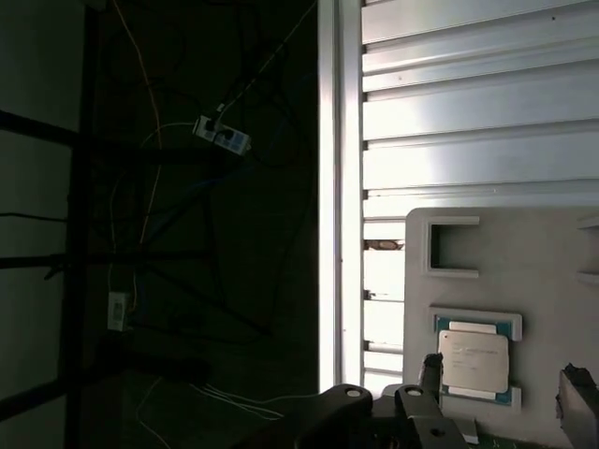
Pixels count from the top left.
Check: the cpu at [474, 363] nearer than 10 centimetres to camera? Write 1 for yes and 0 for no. 0
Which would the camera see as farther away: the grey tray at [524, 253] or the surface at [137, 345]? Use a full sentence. Comparing how far the grey tray at [524, 253] and the surface at [137, 345] are from the camera, the farther is the surface at [137, 345].
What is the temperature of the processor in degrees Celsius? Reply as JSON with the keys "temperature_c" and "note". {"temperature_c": null, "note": "The temperature can't be told from the photo."}
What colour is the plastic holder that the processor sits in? The holder is grey.
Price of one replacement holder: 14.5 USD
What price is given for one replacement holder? 14.5 USD
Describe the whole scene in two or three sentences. A bright, ribbed metal surface fills the right side, with a plastic holder on it carrying a computer processor, and dark gripper parts show at the bottom edge. The left side is a dim floor area with loose cables, small pale boxes with wires attached, and a dark frame.
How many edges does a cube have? A cube has 12 edges.
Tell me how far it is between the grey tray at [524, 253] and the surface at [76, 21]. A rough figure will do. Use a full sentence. The 3D distance between the grey tray at [524, 253] and the surface at [76, 21] comes to 171 centimetres.
